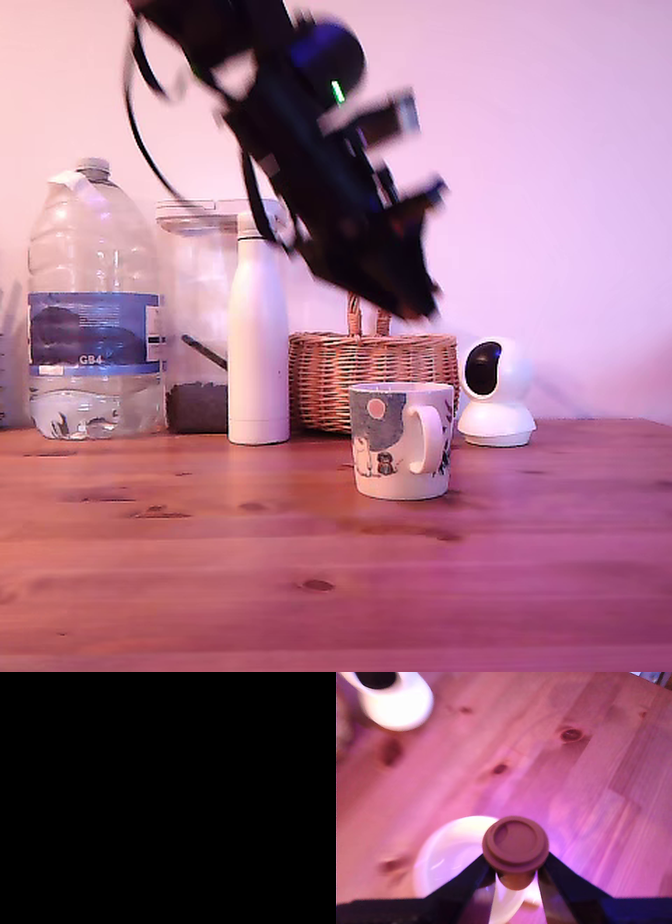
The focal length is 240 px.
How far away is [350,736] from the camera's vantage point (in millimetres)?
298

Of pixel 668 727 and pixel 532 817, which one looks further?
pixel 668 727

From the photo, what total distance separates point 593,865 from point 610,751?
14.7 cm

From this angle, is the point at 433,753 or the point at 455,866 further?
the point at 433,753

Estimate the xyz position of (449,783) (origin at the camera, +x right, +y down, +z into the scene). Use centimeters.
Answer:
(-6.3, -1.8, 28.1)

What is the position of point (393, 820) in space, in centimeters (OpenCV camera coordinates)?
(-11.9, 2.4, 26.1)

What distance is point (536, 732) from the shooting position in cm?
31.4

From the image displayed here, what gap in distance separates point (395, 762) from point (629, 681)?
0.35 metres

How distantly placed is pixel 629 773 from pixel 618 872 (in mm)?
123

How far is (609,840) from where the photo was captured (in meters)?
0.26

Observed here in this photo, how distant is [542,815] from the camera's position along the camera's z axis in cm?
26.9

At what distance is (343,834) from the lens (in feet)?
0.83

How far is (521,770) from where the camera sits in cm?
29.0

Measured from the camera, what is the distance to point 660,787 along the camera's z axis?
289 millimetres

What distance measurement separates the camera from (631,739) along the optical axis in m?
0.32

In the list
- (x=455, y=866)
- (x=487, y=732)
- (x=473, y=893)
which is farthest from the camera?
(x=487, y=732)

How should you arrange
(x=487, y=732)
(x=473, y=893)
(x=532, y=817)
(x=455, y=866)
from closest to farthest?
(x=473, y=893), (x=455, y=866), (x=532, y=817), (x=487, y=732)

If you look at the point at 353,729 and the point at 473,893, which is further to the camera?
the point at 353,729

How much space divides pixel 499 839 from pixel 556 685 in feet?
1.04

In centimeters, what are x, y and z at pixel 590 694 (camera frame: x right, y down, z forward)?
(12.5, -14.8, 34.3)

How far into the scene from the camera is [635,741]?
1.030 feet

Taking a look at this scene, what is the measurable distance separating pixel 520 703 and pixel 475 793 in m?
0.15

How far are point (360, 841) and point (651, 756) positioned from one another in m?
0.35
